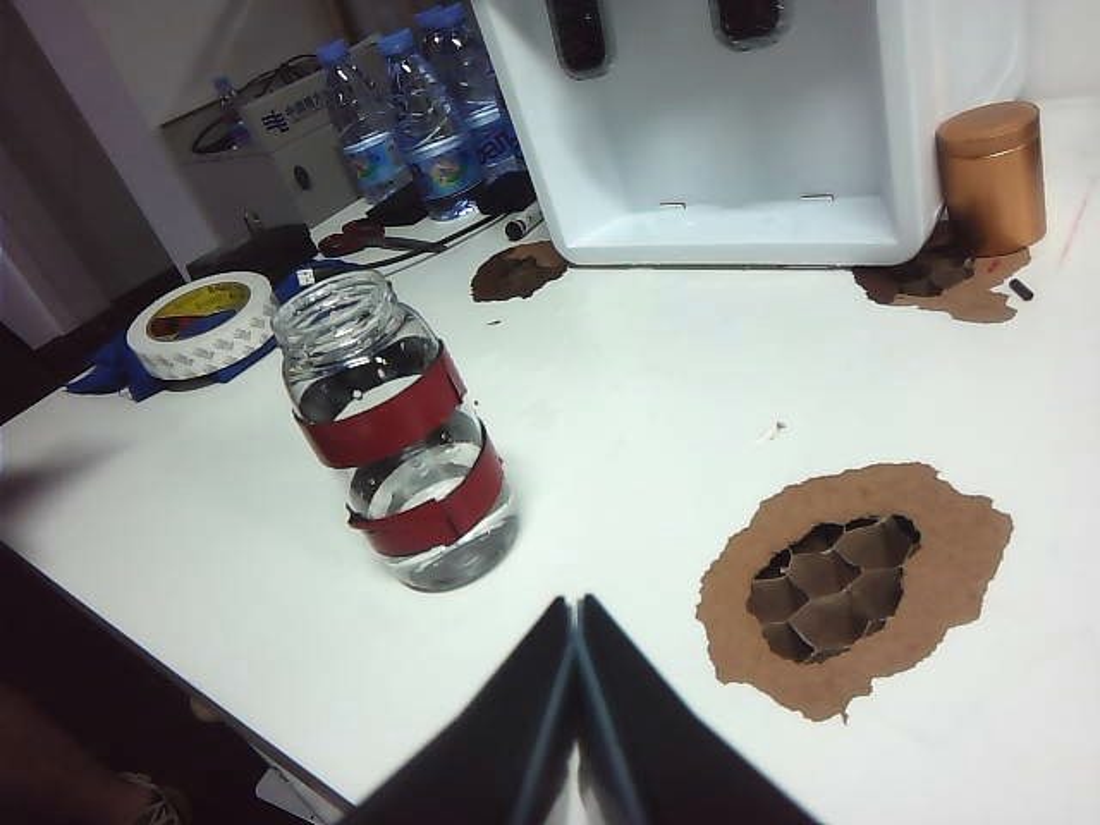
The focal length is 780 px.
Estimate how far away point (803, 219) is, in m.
0.463
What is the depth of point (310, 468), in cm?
45.5
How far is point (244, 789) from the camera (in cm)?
132.6
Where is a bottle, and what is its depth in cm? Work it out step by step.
Position in the image: (433, 138)
Endpoints: (397, 137), (457, 111)
Apparent size = √((457 - 397)² + (137 - 111)²) = 65 px
Real size ≈ 6.0 cm
Distance from the camera = focal length · real size / apparent size = 780 · 6.0 / 65 = 72.0 cm
